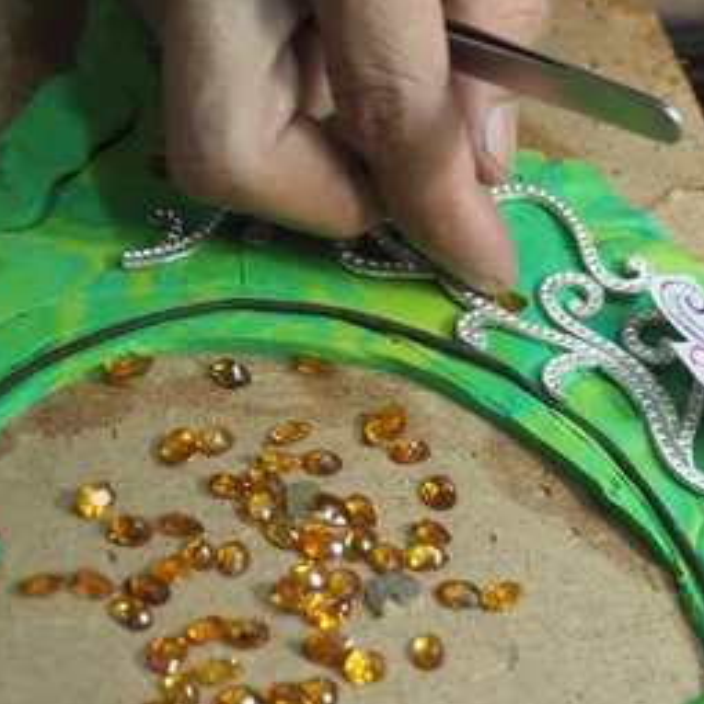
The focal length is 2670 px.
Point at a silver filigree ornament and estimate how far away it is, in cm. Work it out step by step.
Position in the image: (487, 316)
Edges: (161, 211), (702, 387)
Span in pixels = sqrt((702 - 161)^2 + (387 - 211)^2) = 569 px
True span ≈ 10.3 cm
Distance = focal length * true span / span in pixels = 2670 * 10.3 / 569 = 48.3 cm
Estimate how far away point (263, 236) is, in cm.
49.3
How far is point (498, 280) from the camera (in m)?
0.486
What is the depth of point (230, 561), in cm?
43.9
